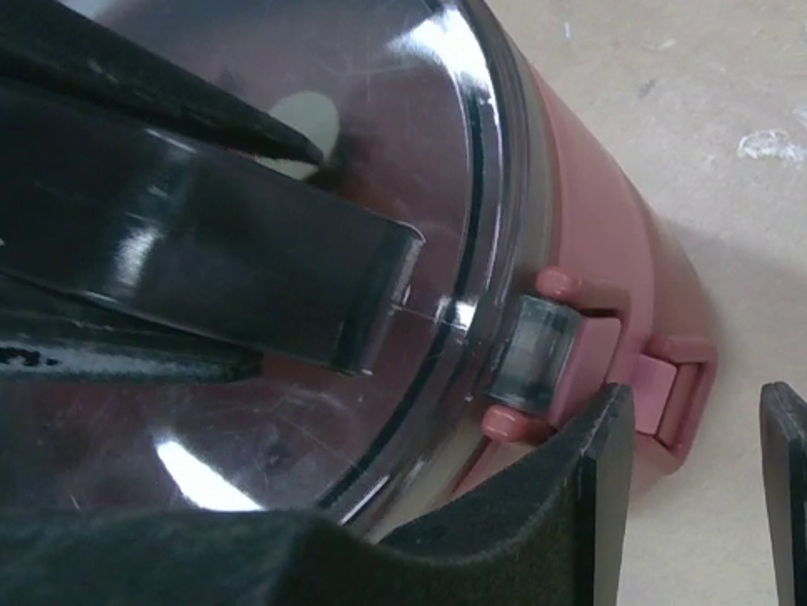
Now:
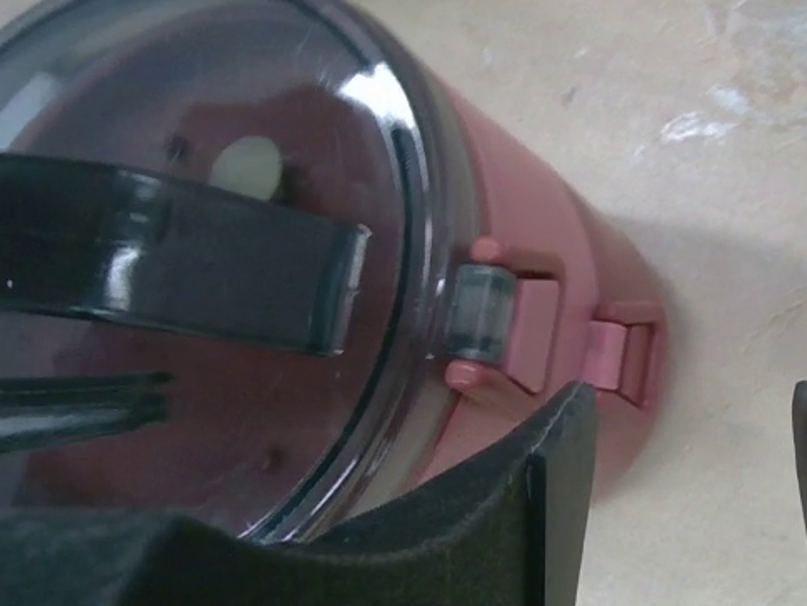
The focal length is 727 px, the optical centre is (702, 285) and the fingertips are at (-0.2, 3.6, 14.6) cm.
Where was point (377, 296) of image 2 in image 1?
[422, 314]
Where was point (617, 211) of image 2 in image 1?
[676, 219]
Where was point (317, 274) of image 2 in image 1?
[357, 282]
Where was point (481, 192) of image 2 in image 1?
[557, 214]
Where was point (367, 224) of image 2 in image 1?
[424, 229]
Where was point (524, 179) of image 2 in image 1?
[597, 190]
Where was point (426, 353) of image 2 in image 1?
[465, 392]
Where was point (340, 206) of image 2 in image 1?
[398, 200]
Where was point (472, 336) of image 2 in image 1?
[521, 381]
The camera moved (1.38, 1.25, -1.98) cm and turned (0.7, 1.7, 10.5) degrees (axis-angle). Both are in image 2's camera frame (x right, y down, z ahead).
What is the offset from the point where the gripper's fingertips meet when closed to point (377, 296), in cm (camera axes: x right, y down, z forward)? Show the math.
Same point in image 1: (422, 314)
Lens distortion: small
With the camera's turn undone = (422, 314) rotated by (-0.7, -1.7, -10.5) degrees = (408, 376)
Parallax in y = 376 - 296 = 80 px
Pixels from centre = 376 - 285 = 91 px
Depth = (focal length * move down - pixels from centre * move ahead) / parallax = (727 * 1.25 - 91 * (-1.98)) / 80 = (908.75 - (-180.18)) / 80 = 1088.93 / 80 = 13.6 cm
Right of the camera = (x - centre x) * depth / focal length = (377 - 702) * 13.6 / 727 = -6.1 cm
Down from the camera = (y - centre y) * depth / focal length = (296 - 285) * 13.6 / 727 = 0.2 cm
Offset = (right, down, depth) - fingertips = (-6.1, 0.2, 13.6) - (-0.2, 3.6, 14.6) = (-5.9, -3.4, -1.0) cm
Is that point where the fingertips would close? no
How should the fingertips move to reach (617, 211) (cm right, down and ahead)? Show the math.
Same point in image 1: (676, 219)
Lens distortion: small
With the camera's turn undone = (676, 219) rotated by (-0.7, -1.7, -10.5) degrees = (644, 236)
Parallax in x = 644 - 617 = 27 px
Pixels from centre = 644 - 702 = -58 px
Depth = (focal length * move right - pixels from centre * move ahead) / parallax = (727 * 1.38 - (-58) * (-1.98)) / 27 = (1003.26 - 114.84) / 27 = 888.42 / 27 = 32.9 cm
Right of the camera = (x - centre x) * depth / focal length = (617 - 702) * 32.9 / 727 = -3.8 cm
Down from the camera = (y - centre y) * depth / focal length = (211 - 285) * 32.9 / 727 = -3.3 cm
Offset = (right, down, depth) - fingertips = (-3.8, -3.3, 32.9) - (-0.2, 3.6, 14.6) = (-3.6, -6.9, 18.3) cm
Is that point where the fingertips would close? no
